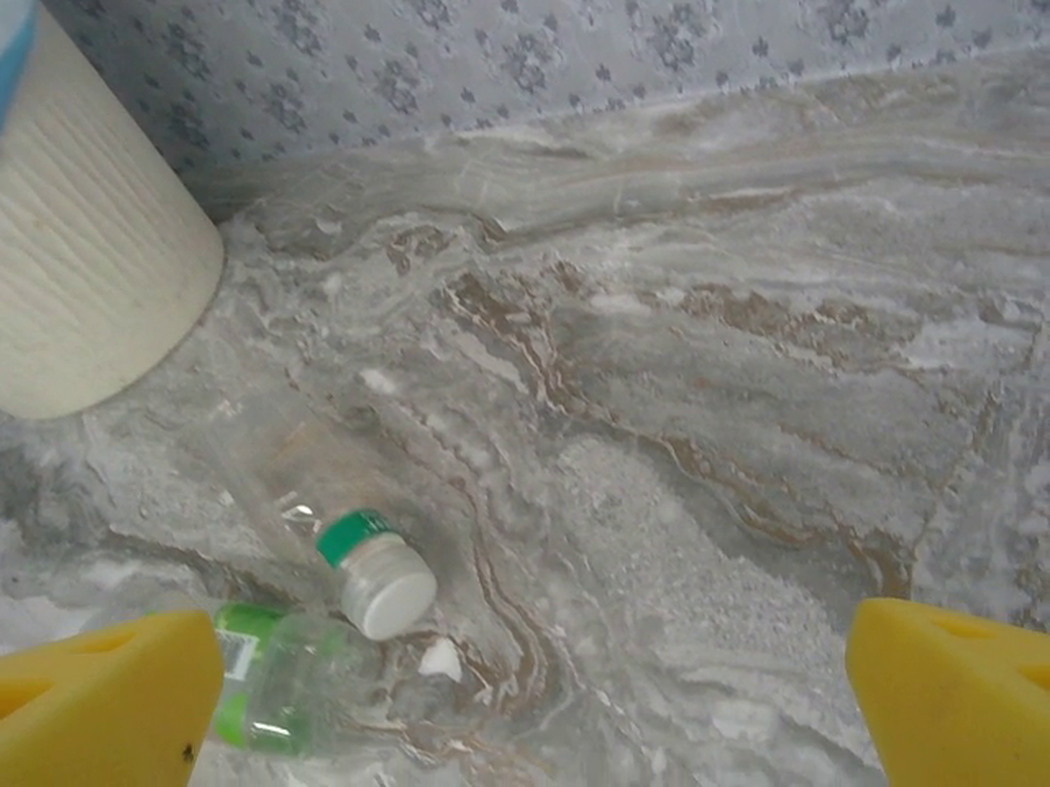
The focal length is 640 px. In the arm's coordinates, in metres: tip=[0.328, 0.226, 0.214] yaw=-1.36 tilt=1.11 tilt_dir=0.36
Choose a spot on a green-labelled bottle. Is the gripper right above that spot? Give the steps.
Green-labelled bottle: at (287, 697)
Where the gripper would land: (684, 777)
Error right in the image ≈ -0.145 m
Error up in the image ≈ 0.029 m
Image right, in the arm's axes = (cos(yaw), sin(yaw)) = (cos(-1.36), sin(-1.36)) = (0.209, -0.978)
Image up, in the arm's axes = (-sin(yaw), cos(yaw)) = (0.978, 0.209)
Move = error right · image right + error up · image up = -0.145 · (0.209, -0.978) + 0.029 · (0.978, 0.209) = (-0.002, 0.148) m
New position = tip + move = (0.328, 0.226) + (-0.002, 0.148) = (0.326, 0.374) m
Length of the move = √((-0.002)² + 0.148²) = 0.148 m
Lined up (within 0.02 m)? 0.148 ≥ 0.02, so no
